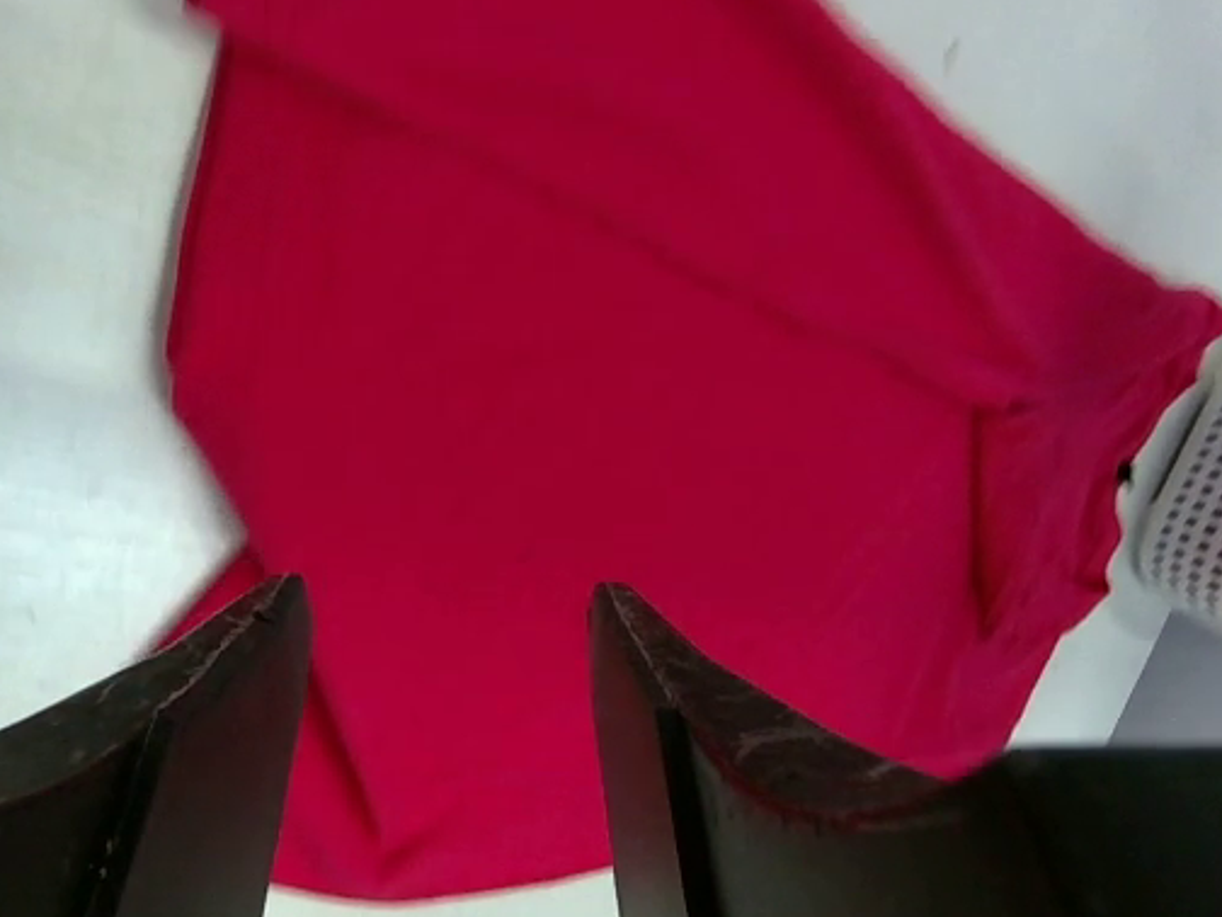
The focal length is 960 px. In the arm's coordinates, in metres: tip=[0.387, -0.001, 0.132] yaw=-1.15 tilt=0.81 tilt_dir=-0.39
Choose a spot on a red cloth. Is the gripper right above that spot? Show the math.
Red cloth: pixel (585, 272)
Going straight down, the gripper lands at: (190, 435)
Error right in the image ≈ 0.125 m
Error up in the image ≈ 0.029 m
Image right, in the arm's axes = (cos(yaw), sin(yaw)) = (cos(-1.15), sin(-1.15)) = (0.408, -0.913)
Image up, in the arm's axes = (-sin(yaw), cos(yaw)) = (0.913, 0.408)
Move = error right · image right + error up · image up = 0.125 · (0.408, -0.913) + 0.029 · (0.913, 0.408) = (0.077, -0.102) m
Goal = tip + move = (0.387, -0.001) + (0.077, -0.102) = (0.464, -0.103) m
Length of the move = √(0.077² + (-0.102)²) = 0.128 m
Lined up (within 0.02 m)? 0.128 ≥ 0.02, so no
